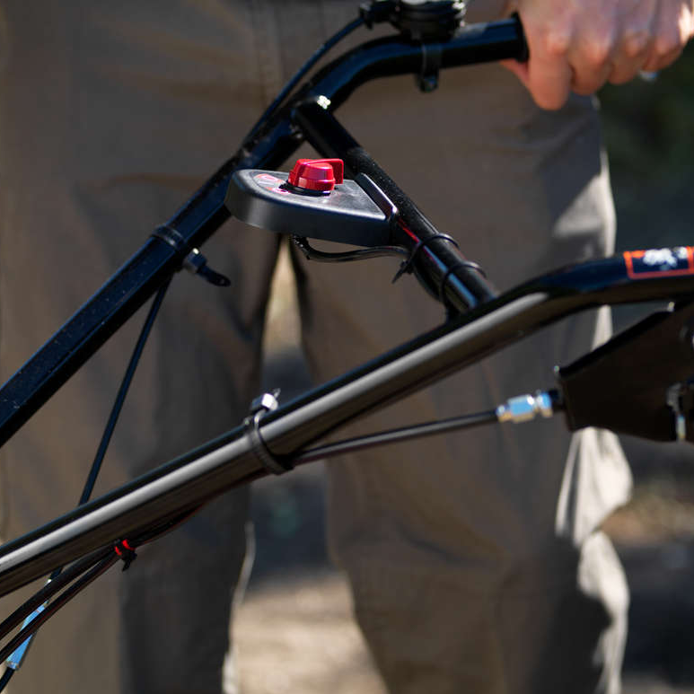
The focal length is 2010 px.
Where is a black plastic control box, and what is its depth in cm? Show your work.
Position in the image: (312, 207)
Edges: (227, 194), (392, 222)
Apparent size = √((392 - 227)² + (222 - 194)²) = 167 px
Actual size ≈ 8.8 cm
Distance from the camera = focal length · actual size / apparent size = 2010 · 8.8 / 167 = 105.9 cm
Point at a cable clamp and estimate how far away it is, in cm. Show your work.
Position in the image: (256, 433)
Edges: (259, 397), (271, 473)
Apparent size = √((271 - 259)² + (473 - 397)²) = 77 px
Actual size ≈ 3.9 cm
Distance from the camera = focal length · actual size / apparent size = 2010 · 3.9 / 77 = 101.8 cm
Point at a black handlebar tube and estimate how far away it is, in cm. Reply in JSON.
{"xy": [185, 241], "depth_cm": 124.2}
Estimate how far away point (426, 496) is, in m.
1.500
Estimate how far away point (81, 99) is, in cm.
150.6
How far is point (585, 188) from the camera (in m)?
1.499
